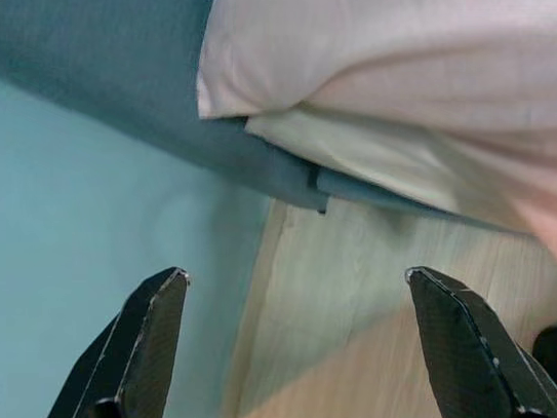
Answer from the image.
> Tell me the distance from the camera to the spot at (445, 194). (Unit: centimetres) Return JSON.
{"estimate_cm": 35.4}
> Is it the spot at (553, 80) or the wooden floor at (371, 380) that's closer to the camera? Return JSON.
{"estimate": "spot at (553, 80)"}
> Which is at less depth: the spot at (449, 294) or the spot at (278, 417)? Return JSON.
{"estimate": "spot at (449, 294)"}
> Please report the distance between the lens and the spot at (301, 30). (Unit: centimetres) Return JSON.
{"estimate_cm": 28.6}
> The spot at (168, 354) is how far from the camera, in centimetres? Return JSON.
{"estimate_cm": 9.3}
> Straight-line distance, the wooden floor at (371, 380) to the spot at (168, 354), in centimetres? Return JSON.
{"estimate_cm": 71.8}
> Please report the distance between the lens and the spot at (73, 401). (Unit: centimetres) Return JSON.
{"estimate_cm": 6.6}
